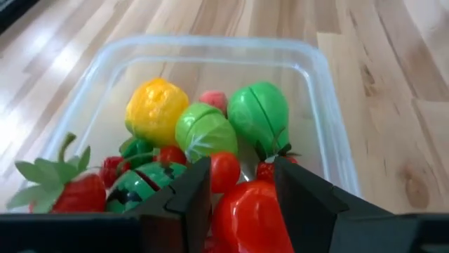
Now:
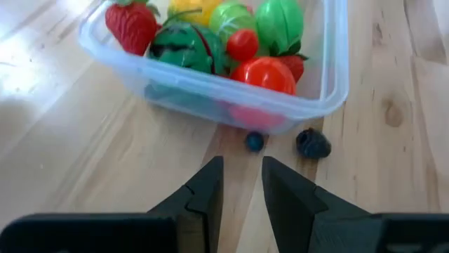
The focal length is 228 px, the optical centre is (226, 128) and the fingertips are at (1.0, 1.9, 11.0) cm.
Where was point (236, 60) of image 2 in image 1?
[217, 194]
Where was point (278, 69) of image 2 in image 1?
[270, 196]
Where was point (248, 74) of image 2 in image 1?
[235, 216]
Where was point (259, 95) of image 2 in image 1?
out of view
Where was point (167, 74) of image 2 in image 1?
out of view
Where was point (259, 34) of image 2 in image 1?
[238, 132]
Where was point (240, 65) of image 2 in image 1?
[223, 201]
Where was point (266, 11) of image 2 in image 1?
[241, 106]
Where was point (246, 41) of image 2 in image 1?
[226, 168]
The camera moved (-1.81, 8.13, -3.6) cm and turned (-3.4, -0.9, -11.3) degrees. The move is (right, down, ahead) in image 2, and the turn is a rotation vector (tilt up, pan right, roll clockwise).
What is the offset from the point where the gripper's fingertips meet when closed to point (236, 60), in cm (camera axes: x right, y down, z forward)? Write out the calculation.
In image 1: (217, 194)
Lens distortion: small
Without the rotation = (217, 194) rotated by (3.4, 0.9, 11.3) degrees = (209, 177)
Parallax in y = 177 − 60 = 117 px
Pixels from centre = 177 − 128 = 49 px
Depth = (focal length × move down − pixels from centre × move ahead) / parallax = (228 × 8.13 − 49 × (-3.6)) / 117 = (1853.64 − (-176.4)) / 117 = 2030.04 / 117 = 17.4 cm
Right of the camera = (x − centre x) × depth / focal length = (236 − 226) × 17.4 / 228 = 0.8 cm
Down from the camera = (y − centre y) × depth / focal length = (60 − 128) × 17.4 / 228 = -5.2 cm
Offset = (right, down, depth) − fingertips = (0.8, -5.2, 17.4) − (1.0, 1.9, 11.0) = (-0.2, -7.1, 6.4) cm
Is that point where the fingertips would close? no
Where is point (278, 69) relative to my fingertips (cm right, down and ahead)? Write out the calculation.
In image 1: (270, 196)
Lens distortion: small
Without the rotation = (270, 196) rotated by (3.4, 0.9, 11.3) degrees = (260, 189)
Parallax in y = 189 − 69 = 120 px
Pixels from centre = 189 − 128 = 61 px
Depth = (focal length × move down − pixels from centre × move ahead) / parallax = (228 × 8.13 − 61 × (-3.6)) / 120 = (1853.64 − (-219.6)) / 120 = 2073.24 / 120 = 17.3 cm
Right of the camera = (x − centre x) × depth / focal length = (278 − 226) × 17.3 / 228 = 3.9 cm
Down from the camera = (y − centre y) × depth / focal length = (69 − 128) × 17.3 / 228 = -4.5 cm
Offset = (right, down, depth) − fingertips = (3.9, -4.5, 17.3) − (1.0, 1.9, 11.0) = (2.9, -6.4, 6.3) cm
Is that point where the fingertips would close? no
